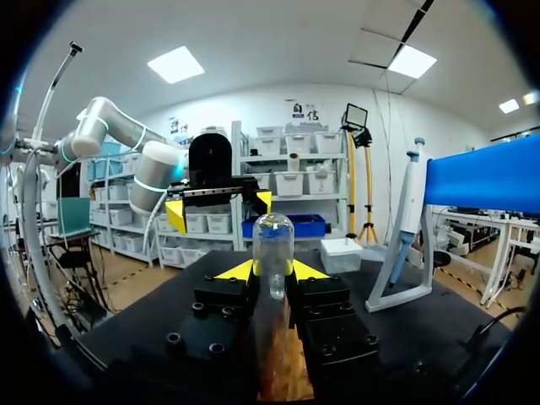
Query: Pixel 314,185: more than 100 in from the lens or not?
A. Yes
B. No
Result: B
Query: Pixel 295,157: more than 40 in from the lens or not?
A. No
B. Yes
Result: B
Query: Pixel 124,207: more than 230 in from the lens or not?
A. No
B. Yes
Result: A
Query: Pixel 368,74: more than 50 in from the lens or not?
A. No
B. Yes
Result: B
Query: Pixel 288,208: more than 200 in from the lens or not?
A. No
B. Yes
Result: A
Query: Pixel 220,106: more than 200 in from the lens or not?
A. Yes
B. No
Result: B
